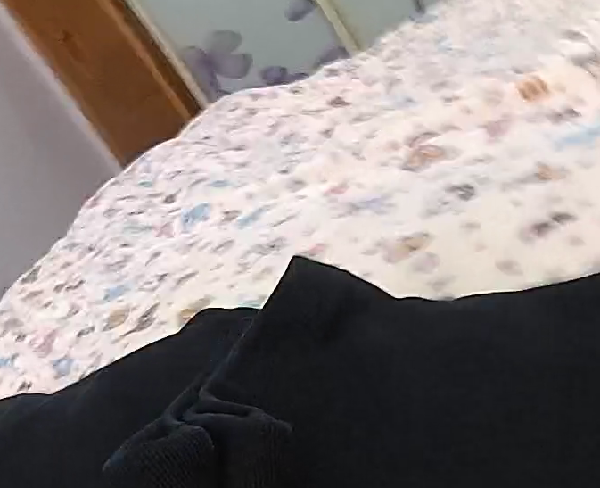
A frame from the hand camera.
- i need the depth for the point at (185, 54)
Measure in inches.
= 92.8
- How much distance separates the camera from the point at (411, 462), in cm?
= 13.8
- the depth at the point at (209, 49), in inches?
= 91.0
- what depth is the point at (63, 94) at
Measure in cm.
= 325.8
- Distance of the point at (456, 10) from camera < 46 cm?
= No.
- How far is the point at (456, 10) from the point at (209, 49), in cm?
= 150.1
